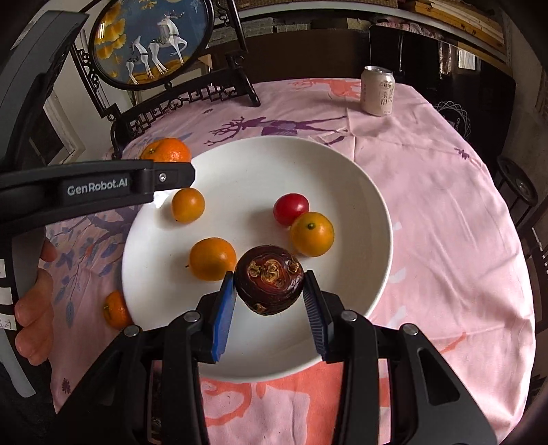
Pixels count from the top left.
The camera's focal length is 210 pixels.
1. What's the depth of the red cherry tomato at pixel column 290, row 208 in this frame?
~18.2 centimetres
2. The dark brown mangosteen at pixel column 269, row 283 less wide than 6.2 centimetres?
yes
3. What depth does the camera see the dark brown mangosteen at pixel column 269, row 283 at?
~10.7 centimetres
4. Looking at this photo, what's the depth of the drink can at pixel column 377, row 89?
~27.6 centimetres
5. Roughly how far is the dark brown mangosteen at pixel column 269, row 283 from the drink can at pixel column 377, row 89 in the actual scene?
~36.4 centimetres
